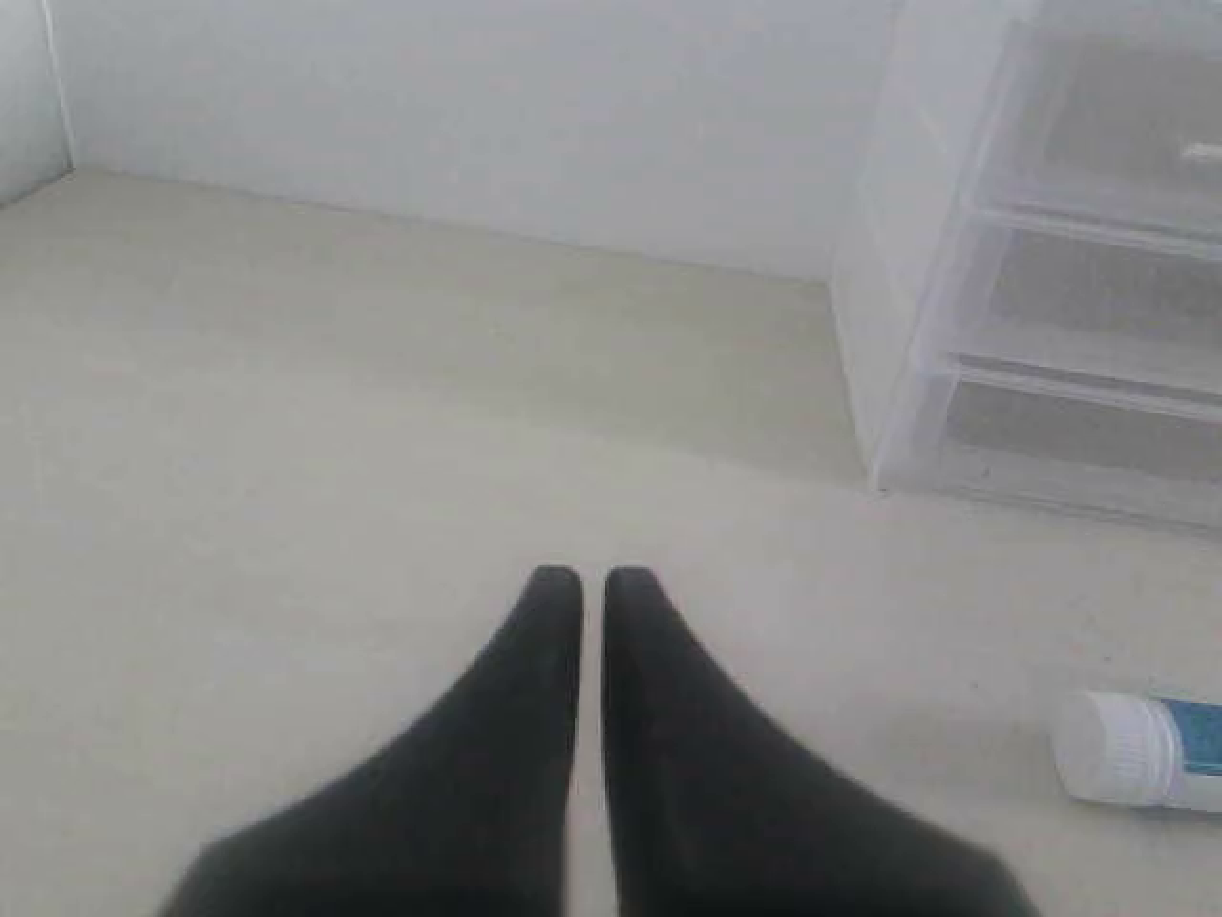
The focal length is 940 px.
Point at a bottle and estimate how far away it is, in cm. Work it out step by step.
Position in the image: (1140, 751)
Edges: (1133, 806), (1141, 697)
Span in the image = sqrt((1141 - 1133)^2 + (806 - 697)^2) = 109 px
Actual span: about 3.6 cm
Distance from the camera = focal length * actual span / span in the image = 940 * 3.6 / 109 = 31.0 cm
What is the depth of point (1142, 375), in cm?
42.1
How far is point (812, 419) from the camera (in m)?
0.52
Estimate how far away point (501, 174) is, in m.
0.63
